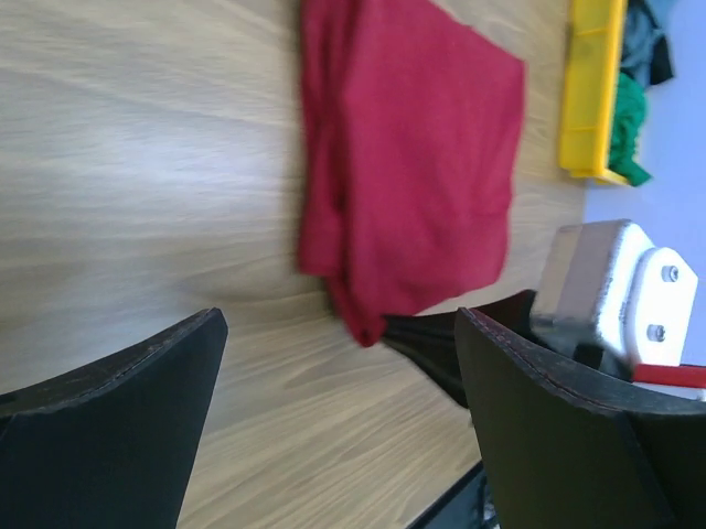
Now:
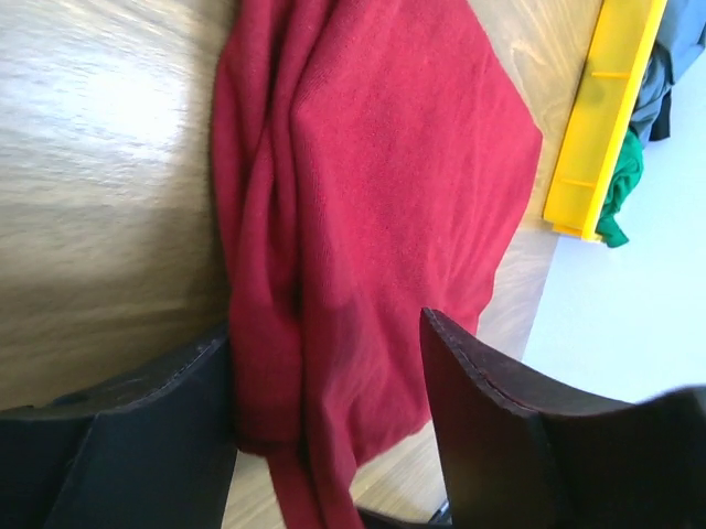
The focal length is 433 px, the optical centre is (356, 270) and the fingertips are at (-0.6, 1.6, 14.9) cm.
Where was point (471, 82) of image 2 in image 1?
[445, 45]
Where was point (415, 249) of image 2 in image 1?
[431, 164]
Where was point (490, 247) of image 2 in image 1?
[497, 158]
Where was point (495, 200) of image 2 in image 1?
[491, 121]
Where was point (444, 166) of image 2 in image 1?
[437, 103]
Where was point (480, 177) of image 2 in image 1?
[472, 107]
